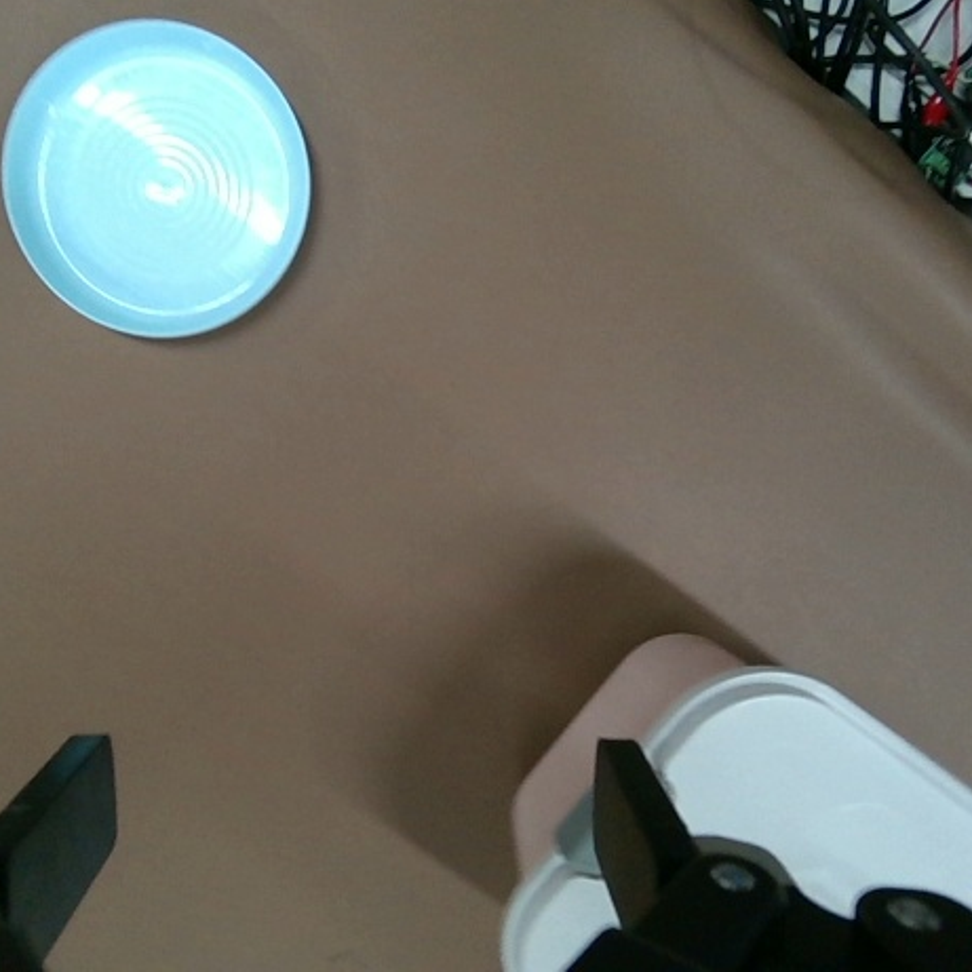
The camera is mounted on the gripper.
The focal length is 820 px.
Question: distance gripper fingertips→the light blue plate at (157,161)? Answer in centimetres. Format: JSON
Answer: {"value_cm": 44.9}

